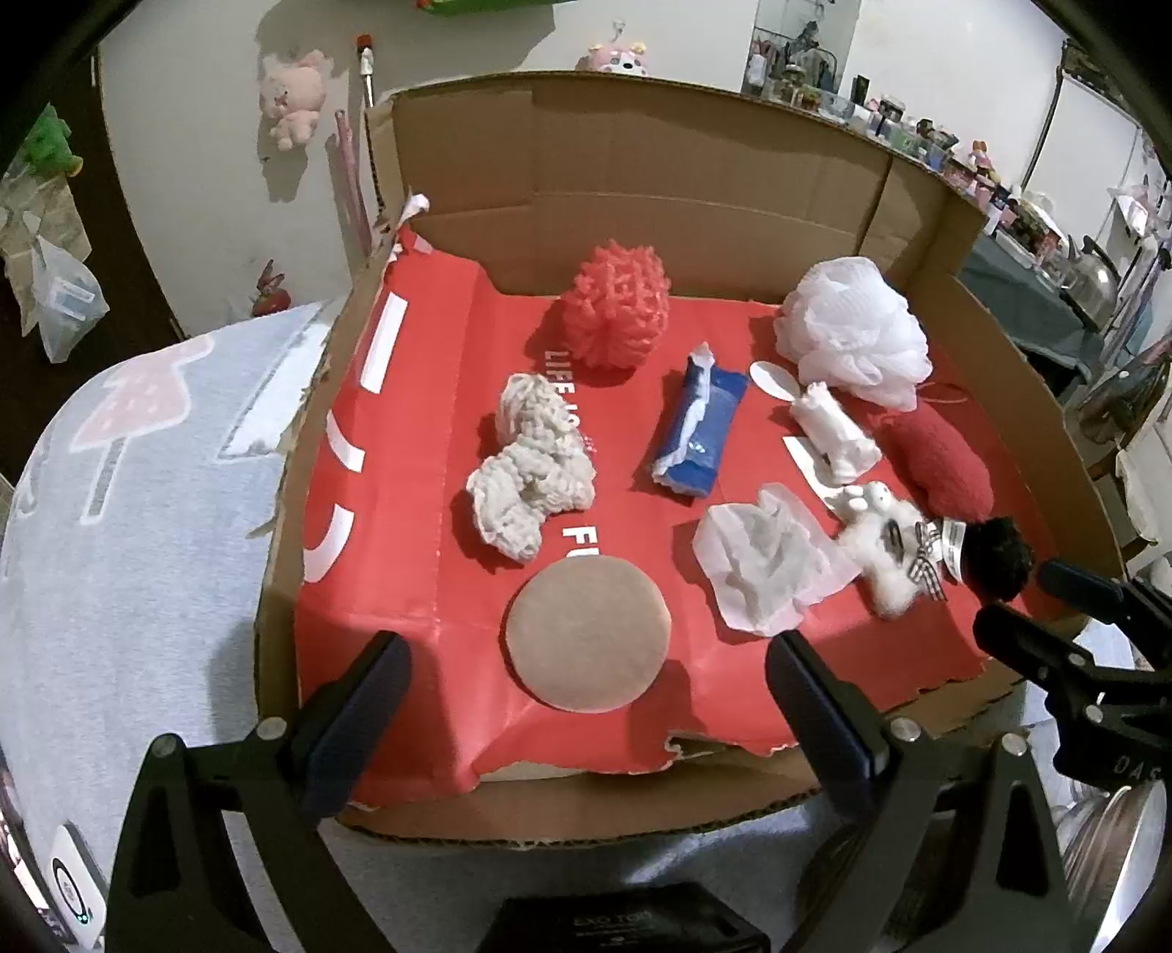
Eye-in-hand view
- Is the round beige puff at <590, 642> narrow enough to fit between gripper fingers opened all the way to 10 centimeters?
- yes
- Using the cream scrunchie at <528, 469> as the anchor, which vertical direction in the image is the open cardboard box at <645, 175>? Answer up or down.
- up
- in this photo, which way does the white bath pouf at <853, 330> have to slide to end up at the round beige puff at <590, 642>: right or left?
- left
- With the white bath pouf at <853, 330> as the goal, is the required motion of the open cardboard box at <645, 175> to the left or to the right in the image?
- right
